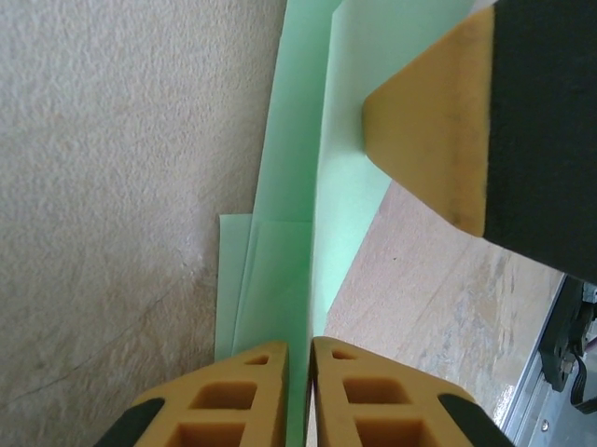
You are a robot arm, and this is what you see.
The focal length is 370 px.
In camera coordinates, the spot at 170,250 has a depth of 7 centimetres.
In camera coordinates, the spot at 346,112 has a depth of 10 centimetres.
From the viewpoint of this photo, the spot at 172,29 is 7 centimetres away.
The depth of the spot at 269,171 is 9 centimetres.
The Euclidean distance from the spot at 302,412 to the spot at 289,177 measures 6 centimetres.
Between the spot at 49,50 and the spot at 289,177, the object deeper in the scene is the spot at 289,177.
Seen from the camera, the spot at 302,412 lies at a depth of 9 centimetres.
